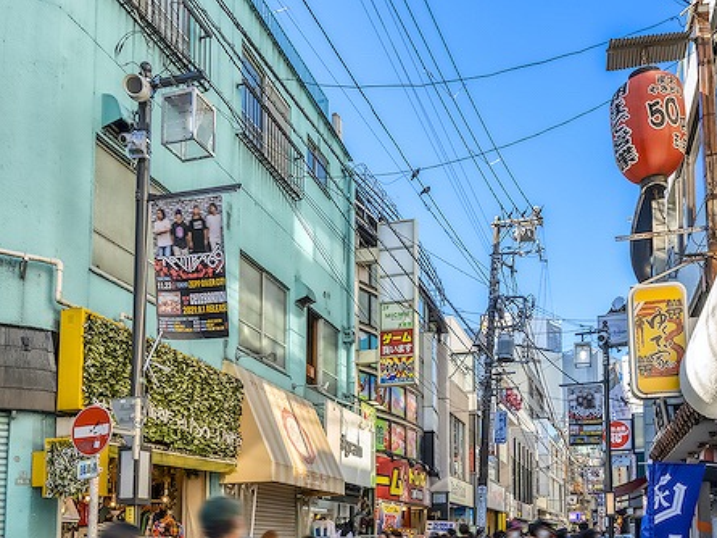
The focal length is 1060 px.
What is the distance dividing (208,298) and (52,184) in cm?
214

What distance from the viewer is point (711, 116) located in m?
12.5

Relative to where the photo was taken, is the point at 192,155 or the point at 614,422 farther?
the point at 614,422

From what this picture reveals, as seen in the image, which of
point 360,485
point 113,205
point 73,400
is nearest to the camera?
point 73,400

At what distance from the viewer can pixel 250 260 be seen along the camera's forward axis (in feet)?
58.4

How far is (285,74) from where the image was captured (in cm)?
2072

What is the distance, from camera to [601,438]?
3794 centimetres

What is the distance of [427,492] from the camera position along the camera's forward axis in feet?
115

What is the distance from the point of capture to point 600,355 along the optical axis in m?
40.6

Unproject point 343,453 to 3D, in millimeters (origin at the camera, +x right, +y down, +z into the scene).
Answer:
(-291, 3830, 21771)

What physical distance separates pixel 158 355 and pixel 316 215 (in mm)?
9349

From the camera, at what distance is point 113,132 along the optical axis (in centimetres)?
1343

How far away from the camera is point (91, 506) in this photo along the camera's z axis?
413 inches

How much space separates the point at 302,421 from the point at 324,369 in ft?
11.8

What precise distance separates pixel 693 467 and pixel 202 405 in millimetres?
7073

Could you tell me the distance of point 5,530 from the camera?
34.7ft

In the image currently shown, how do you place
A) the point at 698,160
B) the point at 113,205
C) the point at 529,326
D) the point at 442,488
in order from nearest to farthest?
the point at 113,205
the point at 698,160
the point at 442,488
the point at 529,326

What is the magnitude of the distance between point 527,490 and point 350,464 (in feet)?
137

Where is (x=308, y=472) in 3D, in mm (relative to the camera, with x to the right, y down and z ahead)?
(-834, 3445, 17740)

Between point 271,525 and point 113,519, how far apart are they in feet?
19.8

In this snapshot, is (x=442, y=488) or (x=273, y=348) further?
(x=442, y=488)

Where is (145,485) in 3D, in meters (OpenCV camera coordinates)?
(-2.15, 2.20, 10.71)
